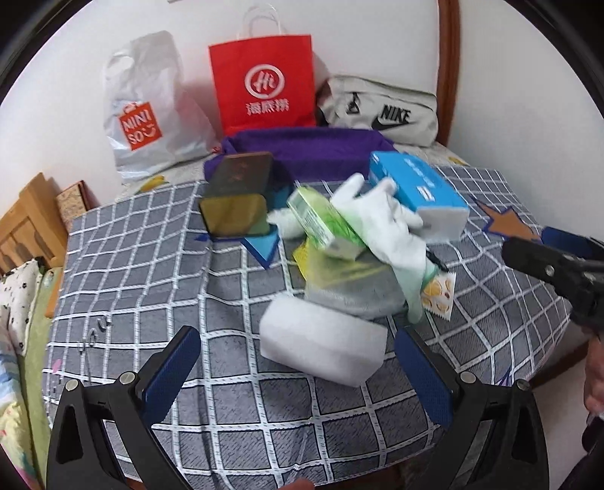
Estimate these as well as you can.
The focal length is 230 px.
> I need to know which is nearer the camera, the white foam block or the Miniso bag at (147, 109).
That's the white foam block.
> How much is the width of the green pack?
0.038 meters, roughly.
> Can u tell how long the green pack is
It's 0.088 meters long.
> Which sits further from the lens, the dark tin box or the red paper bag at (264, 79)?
The red paper bag.
